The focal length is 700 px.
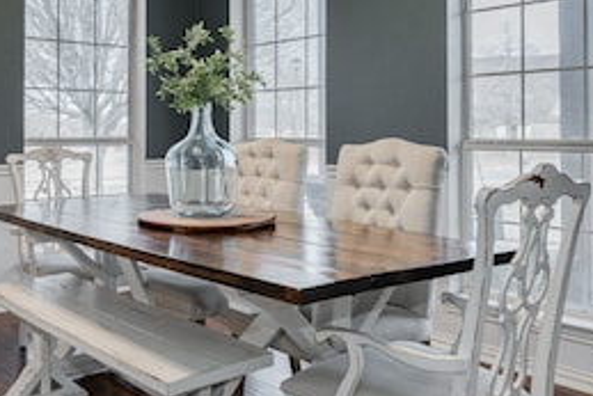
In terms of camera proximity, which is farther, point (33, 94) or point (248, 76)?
point (33, 94)

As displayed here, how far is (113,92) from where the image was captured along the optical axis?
4685 millimetres

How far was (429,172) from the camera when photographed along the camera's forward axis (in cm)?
262

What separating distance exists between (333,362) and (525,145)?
6.15 ft

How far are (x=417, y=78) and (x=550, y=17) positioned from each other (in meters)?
0.68

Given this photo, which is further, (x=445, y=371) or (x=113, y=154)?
(x=113, y=154)

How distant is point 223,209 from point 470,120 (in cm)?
156

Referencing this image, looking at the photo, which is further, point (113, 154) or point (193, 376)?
point (113, 154)

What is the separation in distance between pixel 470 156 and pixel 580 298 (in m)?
0.80

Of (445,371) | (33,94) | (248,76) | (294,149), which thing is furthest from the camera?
(33,94)

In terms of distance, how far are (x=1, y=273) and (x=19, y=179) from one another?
861 mm

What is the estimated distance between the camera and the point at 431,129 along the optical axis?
11.9 feet

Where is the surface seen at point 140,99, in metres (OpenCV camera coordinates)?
(-1.09, -0.69, 4.73)

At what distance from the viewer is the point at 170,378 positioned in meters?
1.82

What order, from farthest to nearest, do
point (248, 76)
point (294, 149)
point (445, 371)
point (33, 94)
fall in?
point (33, 94) → point (294, 149) → point (248, 76) → point (445, 371)

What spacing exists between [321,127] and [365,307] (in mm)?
2188

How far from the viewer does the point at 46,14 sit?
14.0 ft

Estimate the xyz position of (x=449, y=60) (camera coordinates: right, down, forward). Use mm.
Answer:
(740, -689, 3535)

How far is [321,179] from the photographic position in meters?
4.39

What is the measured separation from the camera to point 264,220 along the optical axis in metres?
2.52

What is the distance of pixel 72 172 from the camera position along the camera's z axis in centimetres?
448

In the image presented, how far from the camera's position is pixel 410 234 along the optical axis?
2423 mm

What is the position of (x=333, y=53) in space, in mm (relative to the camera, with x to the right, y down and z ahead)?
(201, -850, 4086)
